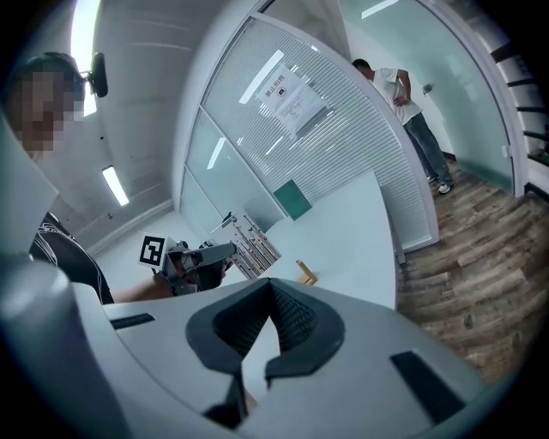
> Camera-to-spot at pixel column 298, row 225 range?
About 31.4 inches.
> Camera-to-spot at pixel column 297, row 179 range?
About 40.8 inches.
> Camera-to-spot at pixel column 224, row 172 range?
About 59.6 inches.
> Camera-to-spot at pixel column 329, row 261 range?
About 12.6 inches.
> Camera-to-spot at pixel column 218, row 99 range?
About 40.2 inches.
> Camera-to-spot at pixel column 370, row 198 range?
About 16.8 inches.
